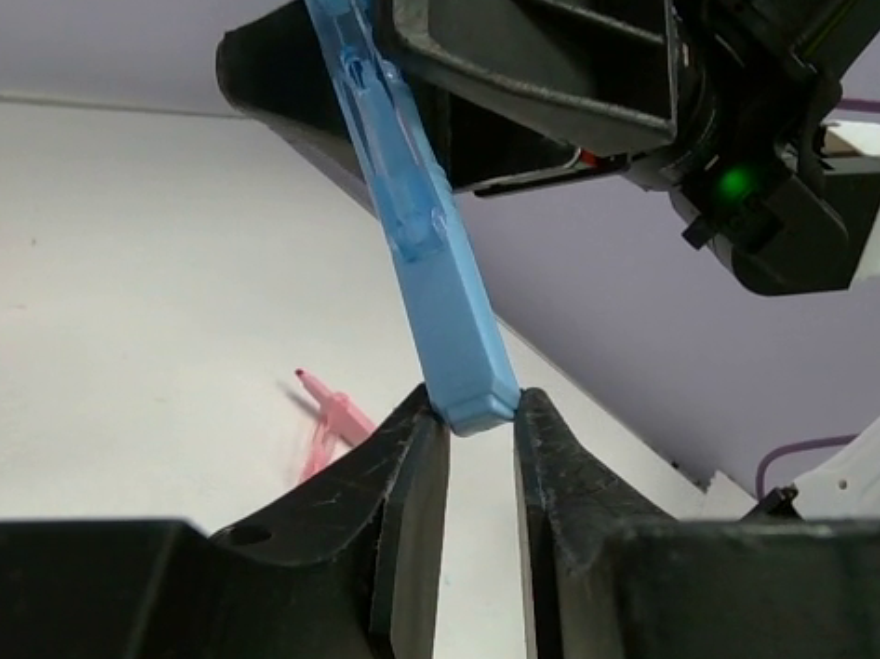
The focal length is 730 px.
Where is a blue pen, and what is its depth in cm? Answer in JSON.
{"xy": [469, 375], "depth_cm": 12.9}
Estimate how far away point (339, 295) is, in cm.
68.5
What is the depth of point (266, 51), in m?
0.144
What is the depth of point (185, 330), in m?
0.522
